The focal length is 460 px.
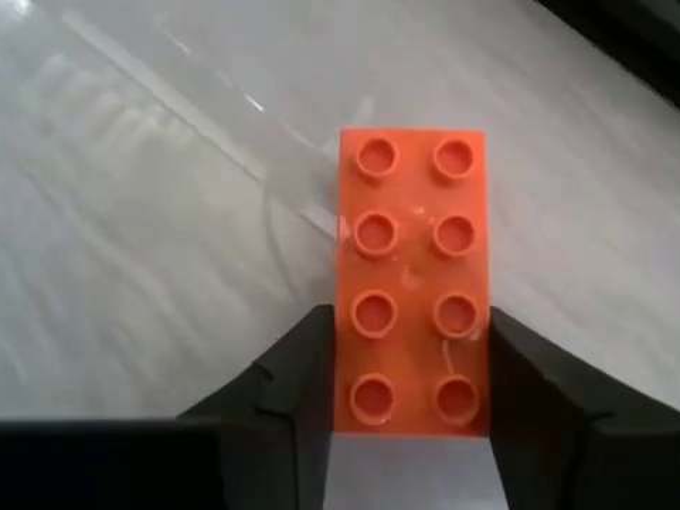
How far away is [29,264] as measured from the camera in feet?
0.391

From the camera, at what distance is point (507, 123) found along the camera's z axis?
0.401 feet

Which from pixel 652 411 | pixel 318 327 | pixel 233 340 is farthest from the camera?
pixel 233 340

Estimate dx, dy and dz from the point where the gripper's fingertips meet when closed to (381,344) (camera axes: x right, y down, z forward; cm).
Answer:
(-0.6, 0.0, -1.4)

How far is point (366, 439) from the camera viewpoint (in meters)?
0.112

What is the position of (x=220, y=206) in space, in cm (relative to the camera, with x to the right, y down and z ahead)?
(-3.1, -1.3, 12.0)

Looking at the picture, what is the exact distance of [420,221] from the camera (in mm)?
99

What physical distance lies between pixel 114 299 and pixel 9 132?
54mm

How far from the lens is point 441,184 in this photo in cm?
10.0

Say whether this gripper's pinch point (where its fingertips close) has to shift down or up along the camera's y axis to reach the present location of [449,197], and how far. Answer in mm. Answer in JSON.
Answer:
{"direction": "up", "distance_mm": 31}

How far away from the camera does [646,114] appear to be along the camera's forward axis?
0.122 metres

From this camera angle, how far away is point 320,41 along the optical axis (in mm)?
126

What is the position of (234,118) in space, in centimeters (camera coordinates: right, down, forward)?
(-2.8, -3.7, 12.4)

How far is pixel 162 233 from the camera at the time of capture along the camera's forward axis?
12.0 centimetres

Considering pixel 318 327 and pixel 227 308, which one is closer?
pixel 318 327

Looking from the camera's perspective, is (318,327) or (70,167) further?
(70,167)

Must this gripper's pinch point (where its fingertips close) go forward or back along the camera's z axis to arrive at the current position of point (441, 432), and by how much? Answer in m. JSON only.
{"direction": "back", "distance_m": 0.018}

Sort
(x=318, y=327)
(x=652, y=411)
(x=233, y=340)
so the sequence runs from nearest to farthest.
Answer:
(x=652, y=411)
(x=318, y=327)
(x=233, y=340)

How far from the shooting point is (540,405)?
0.069m

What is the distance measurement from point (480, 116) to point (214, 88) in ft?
0.237

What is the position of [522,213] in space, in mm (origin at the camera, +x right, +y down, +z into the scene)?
(48, -11, 119)

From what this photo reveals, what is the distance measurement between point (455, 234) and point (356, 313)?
0.027 meters

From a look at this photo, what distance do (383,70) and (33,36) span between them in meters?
0.097

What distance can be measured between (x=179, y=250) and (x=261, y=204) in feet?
0.078

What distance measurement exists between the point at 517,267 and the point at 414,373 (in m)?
0.044

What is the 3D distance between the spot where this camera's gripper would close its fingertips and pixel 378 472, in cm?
3.5

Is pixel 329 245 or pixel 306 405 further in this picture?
pixel 329 245
